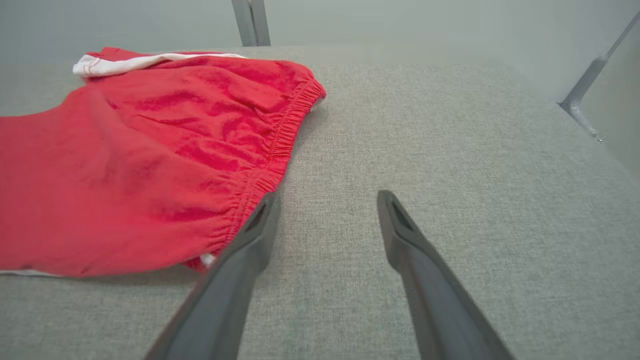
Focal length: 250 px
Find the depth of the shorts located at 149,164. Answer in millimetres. 164
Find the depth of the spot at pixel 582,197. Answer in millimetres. 182
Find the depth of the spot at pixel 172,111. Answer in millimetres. 213
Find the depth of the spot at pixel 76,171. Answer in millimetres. 180
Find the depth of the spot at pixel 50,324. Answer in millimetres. 133
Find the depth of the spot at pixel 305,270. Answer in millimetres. 152
